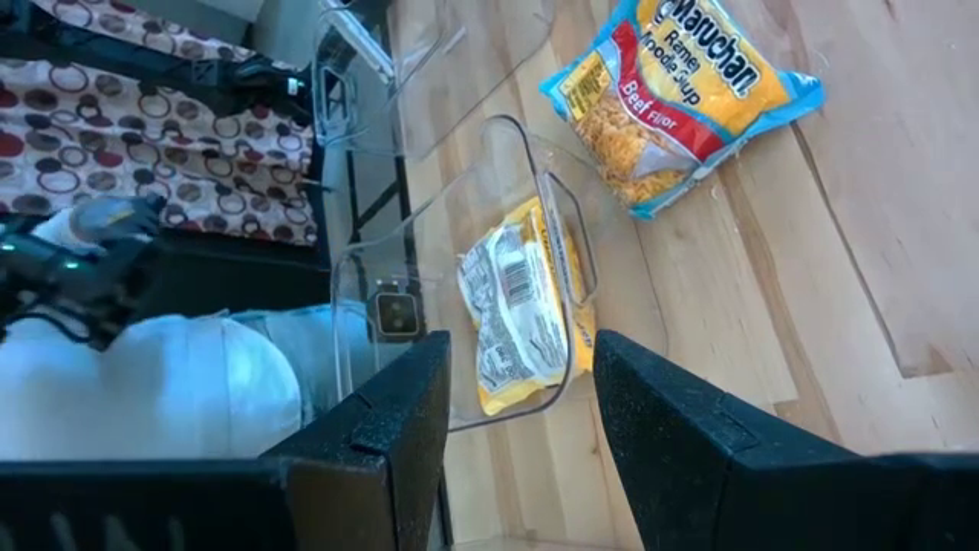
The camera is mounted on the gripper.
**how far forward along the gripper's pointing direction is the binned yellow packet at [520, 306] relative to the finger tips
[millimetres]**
219 mm

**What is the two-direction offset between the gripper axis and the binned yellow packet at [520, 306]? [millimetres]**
right 13 mm, then down 86 mm

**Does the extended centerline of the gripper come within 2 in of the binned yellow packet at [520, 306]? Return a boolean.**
false

